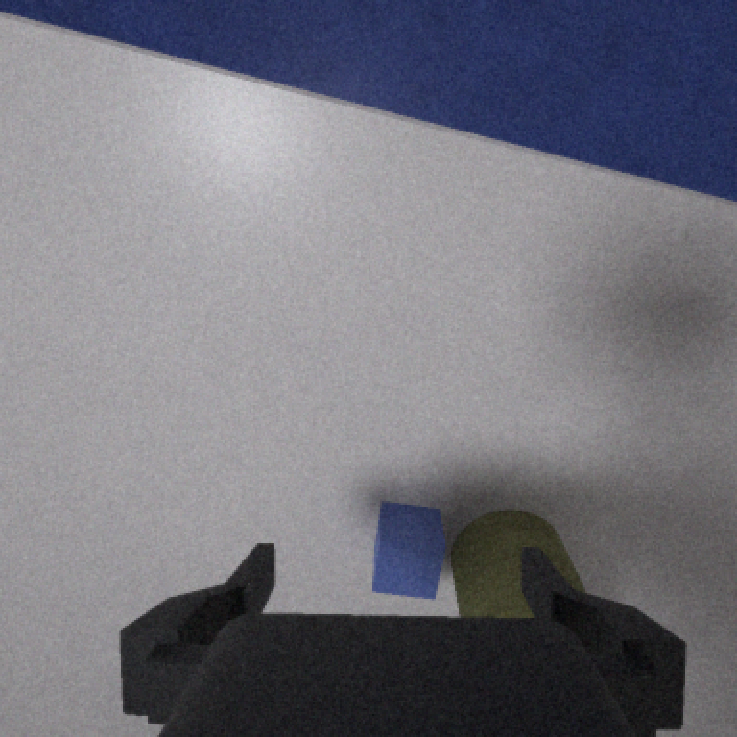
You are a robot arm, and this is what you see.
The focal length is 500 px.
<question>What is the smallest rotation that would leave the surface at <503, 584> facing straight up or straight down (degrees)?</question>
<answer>90</answer>
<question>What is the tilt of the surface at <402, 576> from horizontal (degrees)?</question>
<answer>0</answer>
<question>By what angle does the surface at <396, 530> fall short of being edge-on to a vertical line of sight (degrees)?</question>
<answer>0</answer>
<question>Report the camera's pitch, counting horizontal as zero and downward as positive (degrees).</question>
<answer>71</answer>
